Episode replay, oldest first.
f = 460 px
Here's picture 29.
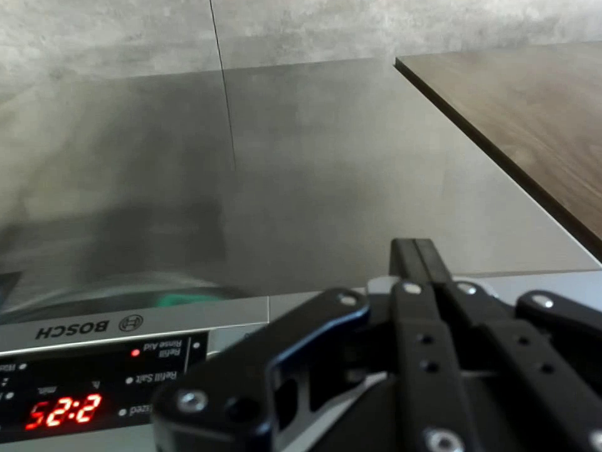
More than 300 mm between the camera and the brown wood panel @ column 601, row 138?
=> yes
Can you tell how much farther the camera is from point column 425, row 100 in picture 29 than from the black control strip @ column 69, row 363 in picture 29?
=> 387 mm
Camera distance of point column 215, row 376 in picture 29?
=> 93 mm
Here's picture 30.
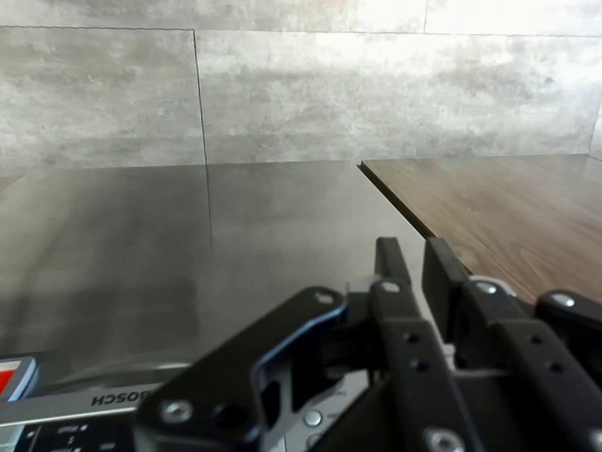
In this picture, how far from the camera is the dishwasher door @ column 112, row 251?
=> 564 mm
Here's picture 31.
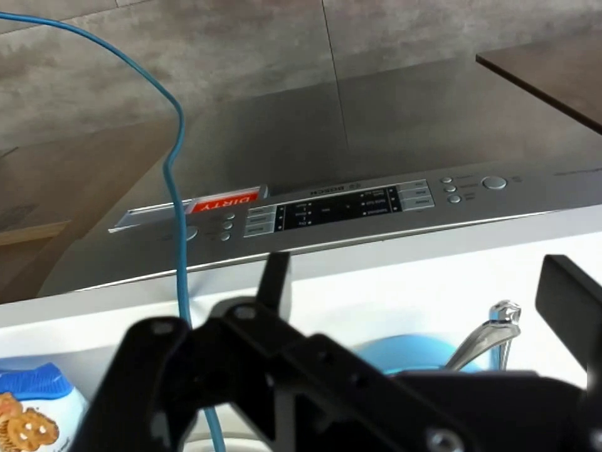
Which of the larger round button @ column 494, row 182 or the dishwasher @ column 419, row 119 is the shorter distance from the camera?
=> the larger round button
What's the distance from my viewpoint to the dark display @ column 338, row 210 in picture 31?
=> 437 mm
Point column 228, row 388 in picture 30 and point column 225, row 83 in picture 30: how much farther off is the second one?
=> 879 mm
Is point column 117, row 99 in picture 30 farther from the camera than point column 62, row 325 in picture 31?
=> yes
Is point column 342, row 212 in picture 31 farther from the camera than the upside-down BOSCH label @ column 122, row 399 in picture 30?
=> yes
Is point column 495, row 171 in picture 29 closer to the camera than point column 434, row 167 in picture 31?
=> yes
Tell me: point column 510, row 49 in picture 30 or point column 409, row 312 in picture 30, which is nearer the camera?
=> point column 409, row 312 in picture 30
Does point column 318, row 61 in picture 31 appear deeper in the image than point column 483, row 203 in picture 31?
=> yes
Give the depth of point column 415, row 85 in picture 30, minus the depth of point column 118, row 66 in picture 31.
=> -183 mm
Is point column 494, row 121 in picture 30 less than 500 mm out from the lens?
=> no
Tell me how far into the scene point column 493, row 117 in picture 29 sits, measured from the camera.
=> 524 mm
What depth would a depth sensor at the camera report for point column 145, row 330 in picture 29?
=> 235 mm
